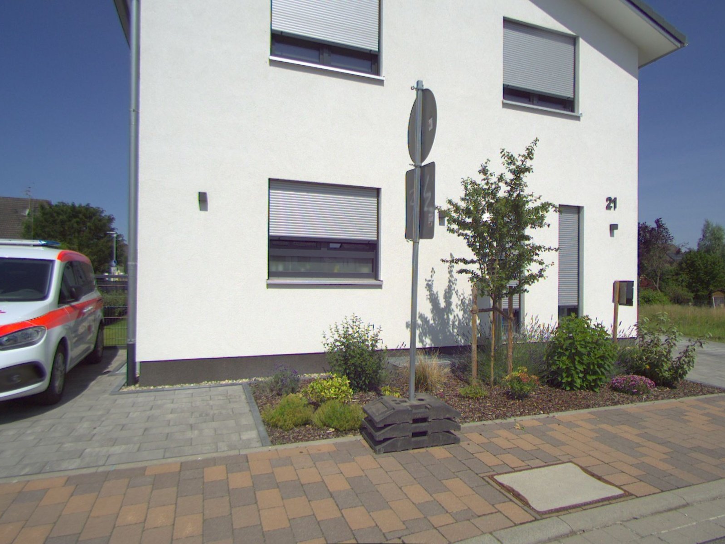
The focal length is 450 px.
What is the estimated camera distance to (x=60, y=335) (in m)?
5.30

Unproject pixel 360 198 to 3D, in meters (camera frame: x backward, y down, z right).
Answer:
(-6.81, -1.08, -0.02)

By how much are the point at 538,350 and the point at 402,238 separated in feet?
10.9

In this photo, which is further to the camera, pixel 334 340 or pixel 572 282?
pixel 572 282

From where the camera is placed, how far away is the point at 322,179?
256 inches

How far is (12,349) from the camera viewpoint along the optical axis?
14.2ft

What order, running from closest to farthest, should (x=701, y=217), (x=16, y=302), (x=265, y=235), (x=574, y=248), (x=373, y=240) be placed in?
(x=16, y=302), (x=265, y=235), (x=373, y=240), (x=574, y=248), (x=701, y=217)

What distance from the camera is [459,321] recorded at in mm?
7259

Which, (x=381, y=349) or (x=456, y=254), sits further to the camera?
(x=456, y=254)

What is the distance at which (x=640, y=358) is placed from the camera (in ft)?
20.2

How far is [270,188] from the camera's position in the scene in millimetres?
6336

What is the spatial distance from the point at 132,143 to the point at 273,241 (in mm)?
2129

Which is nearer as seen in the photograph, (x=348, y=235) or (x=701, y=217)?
(x=348, y=235)

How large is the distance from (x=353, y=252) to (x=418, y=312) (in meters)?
1.37

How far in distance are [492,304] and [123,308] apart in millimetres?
5255

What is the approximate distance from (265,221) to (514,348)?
388cm

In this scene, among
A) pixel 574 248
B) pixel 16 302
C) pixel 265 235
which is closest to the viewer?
pixel 16 302

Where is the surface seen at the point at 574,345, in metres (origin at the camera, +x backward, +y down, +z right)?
(-5.63, 0.90, 2.73)

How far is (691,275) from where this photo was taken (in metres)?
46.6

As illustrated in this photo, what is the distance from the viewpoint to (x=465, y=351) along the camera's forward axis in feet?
19.4

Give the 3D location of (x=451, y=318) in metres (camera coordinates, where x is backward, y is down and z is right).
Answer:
(-7.25, 0.73, 1.46)

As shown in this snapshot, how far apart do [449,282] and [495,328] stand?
1.03m

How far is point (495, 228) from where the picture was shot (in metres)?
5.56
